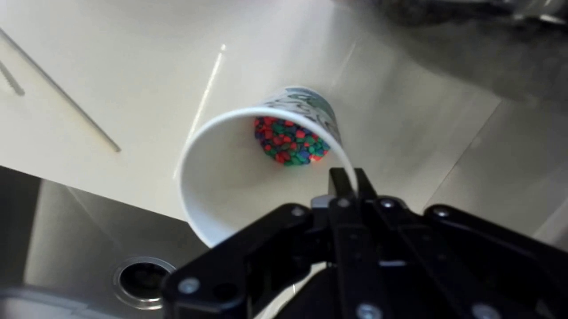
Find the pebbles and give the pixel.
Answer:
(290, 141)

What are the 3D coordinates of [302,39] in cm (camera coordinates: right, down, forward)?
(1.2, -9.6, 25.8)

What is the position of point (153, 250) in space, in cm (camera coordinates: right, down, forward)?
(-22.8, 15.4, 55.6)

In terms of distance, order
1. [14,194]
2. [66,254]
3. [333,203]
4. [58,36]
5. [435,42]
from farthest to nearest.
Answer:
1. [66,254]
2. [14,194]
3. [435,42]
4. [58,36]
5. [333,203]

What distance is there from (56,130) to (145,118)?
0.073 metres

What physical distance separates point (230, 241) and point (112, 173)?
22.9 centimetres

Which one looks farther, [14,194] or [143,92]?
[14,194]

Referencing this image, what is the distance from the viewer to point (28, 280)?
56.8 centimetres

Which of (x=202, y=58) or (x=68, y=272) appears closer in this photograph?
(x=202, y=58)

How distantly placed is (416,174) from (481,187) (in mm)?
77

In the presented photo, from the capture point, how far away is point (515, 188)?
1.136 feet

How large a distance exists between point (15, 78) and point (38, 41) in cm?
3.5

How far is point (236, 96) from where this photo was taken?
0.271 m

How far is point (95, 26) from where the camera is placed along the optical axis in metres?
0.239

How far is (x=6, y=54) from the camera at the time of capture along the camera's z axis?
24.0 cm

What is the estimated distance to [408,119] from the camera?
0.299 meters

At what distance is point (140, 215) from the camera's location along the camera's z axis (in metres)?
0.518

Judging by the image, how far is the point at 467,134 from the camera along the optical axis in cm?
31.3
